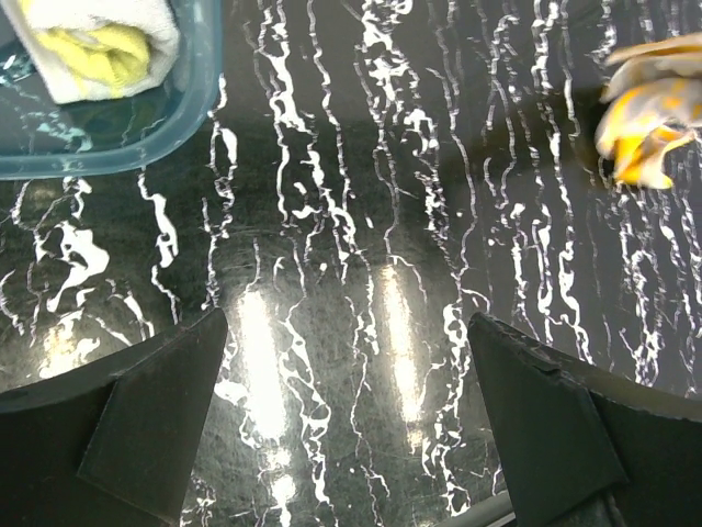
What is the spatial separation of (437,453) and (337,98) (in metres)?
0.338

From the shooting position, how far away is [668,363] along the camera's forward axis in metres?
0.573

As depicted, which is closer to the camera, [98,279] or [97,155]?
[97,155]

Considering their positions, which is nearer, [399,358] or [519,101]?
[399,358]

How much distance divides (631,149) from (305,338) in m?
0.446

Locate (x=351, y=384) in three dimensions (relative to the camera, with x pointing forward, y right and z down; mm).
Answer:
(367, -1, 101)

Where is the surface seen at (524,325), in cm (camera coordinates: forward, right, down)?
(45.8, 18.5, 6.2)

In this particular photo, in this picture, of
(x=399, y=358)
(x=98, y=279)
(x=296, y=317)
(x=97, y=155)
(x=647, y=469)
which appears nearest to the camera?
(x=647, y=469)

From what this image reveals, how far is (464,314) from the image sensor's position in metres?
0.423

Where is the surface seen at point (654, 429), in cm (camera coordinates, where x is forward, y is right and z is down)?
(6.0, 4.3, 2.3)

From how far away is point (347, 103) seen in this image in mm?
376

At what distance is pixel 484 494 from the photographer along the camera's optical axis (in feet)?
1.399

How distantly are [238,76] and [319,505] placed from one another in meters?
0.353

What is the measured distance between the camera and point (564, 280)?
488 mm

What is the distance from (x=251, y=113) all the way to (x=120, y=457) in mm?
303

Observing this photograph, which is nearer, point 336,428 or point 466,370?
point 336,428

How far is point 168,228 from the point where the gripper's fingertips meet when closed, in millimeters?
212

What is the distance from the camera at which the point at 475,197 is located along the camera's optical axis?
43.5 cm

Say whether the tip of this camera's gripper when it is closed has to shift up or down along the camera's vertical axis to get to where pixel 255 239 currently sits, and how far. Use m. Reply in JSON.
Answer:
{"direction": "up", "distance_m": 0.041}

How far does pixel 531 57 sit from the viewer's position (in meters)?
0.480

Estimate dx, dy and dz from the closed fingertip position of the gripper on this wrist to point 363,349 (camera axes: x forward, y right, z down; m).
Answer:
(0.224, 0.011, 0.052)

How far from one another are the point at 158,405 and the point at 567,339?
1.603ft

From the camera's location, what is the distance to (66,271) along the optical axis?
280mm

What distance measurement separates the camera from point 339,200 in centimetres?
36.8

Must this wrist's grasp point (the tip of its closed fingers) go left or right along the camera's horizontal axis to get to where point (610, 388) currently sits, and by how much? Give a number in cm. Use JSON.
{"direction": "right", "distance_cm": 5.2}

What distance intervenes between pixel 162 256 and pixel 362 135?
7.74 inches

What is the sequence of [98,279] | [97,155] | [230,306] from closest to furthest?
1. [97,155]
2. [98,279]
3. [230,306]
